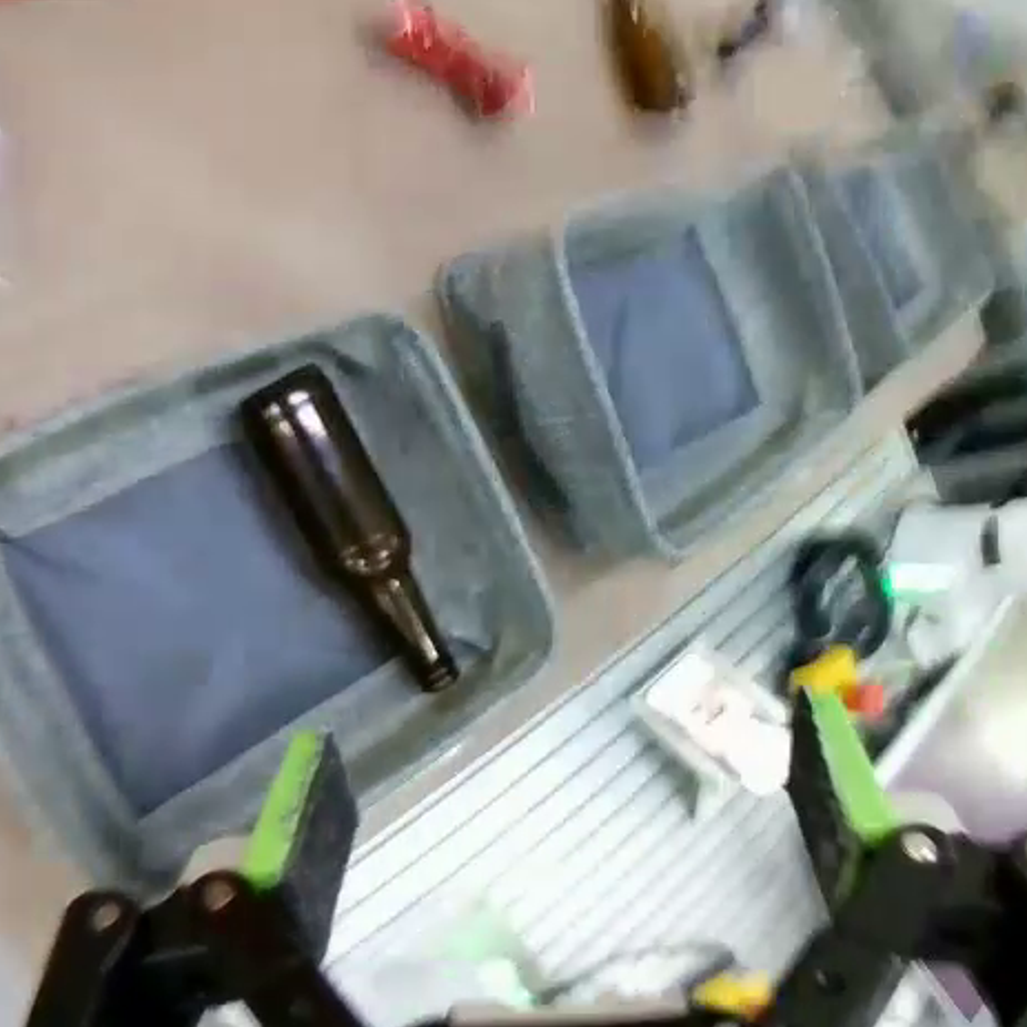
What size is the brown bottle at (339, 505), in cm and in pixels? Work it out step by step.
Physical size ~ 19.0 cm
Opposite edges: (275, 383), (437, 689)
Size in pixels = sqrt((437 - 275)**2 + (689 - 383)**2) = 346 px
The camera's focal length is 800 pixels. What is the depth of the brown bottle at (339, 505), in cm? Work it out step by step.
Distance = focal length * physical size / size in pixels = 800 * 19.0 / 346 = 43.9 cm
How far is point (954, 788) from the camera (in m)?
0.861
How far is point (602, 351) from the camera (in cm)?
57.3
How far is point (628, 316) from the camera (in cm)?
59.1
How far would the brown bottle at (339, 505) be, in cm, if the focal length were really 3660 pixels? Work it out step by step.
Distance = focal length * physical size / size in pixels = 3660 * 19.0 / 346 = 201.0 cm
